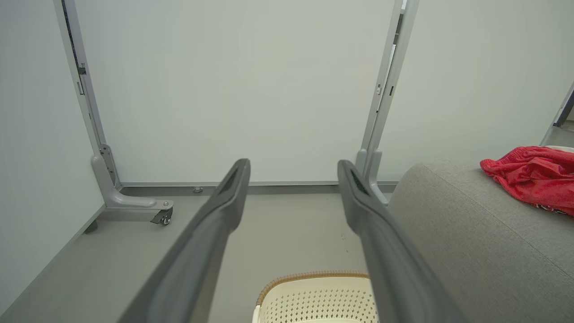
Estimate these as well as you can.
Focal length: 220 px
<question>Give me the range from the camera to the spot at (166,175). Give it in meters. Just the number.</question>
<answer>0.825</answer>
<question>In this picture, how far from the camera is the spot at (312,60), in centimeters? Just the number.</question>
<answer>72.6</answer>
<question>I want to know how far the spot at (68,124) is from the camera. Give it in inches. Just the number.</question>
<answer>21.2</answer>
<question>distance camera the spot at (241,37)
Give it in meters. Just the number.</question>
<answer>0.662</answer>
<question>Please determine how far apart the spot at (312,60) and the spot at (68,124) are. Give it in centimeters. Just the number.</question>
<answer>71.2</answer>
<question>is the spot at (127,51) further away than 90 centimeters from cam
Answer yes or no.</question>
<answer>no</answer>
